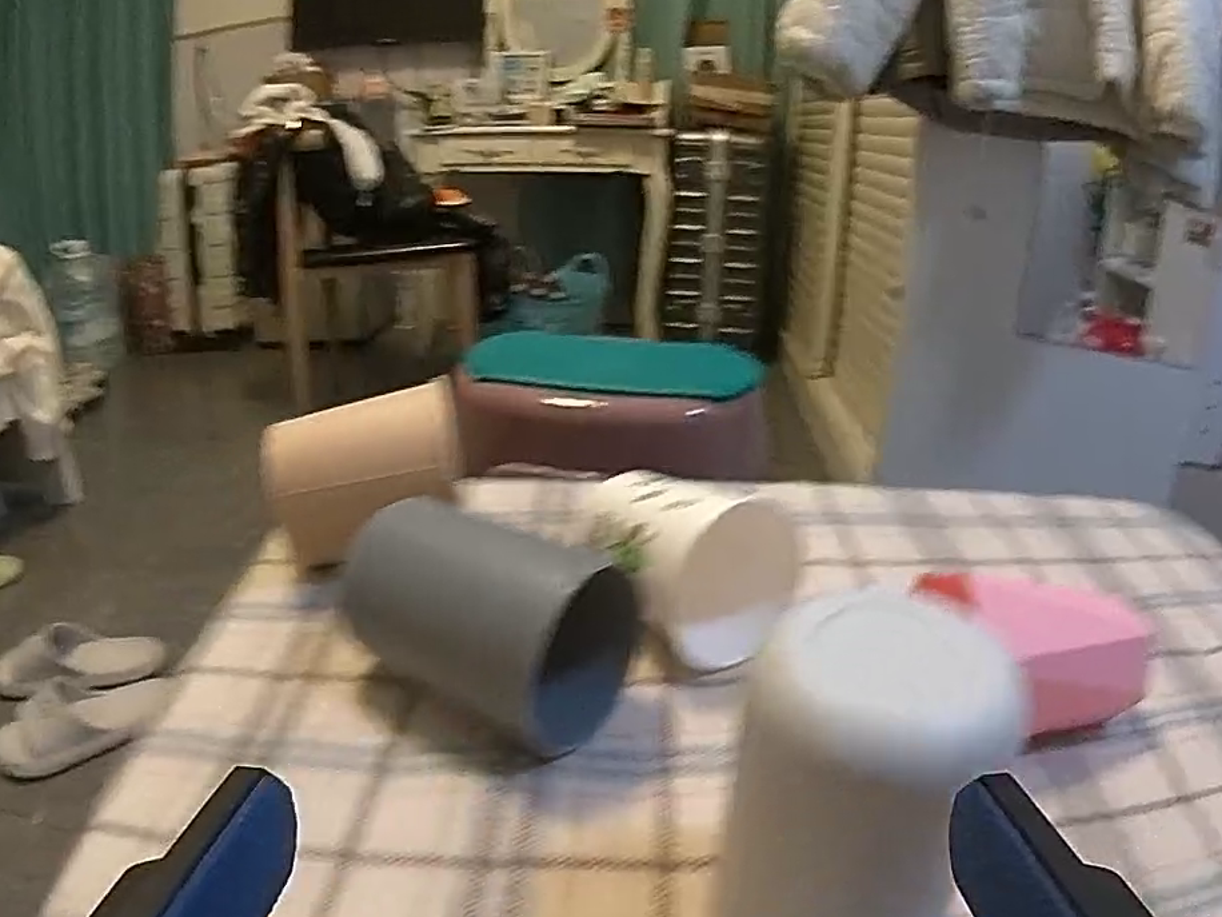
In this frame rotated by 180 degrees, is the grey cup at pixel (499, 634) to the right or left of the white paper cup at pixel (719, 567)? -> Right
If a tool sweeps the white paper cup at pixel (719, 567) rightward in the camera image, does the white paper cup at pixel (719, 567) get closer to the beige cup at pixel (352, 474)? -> No
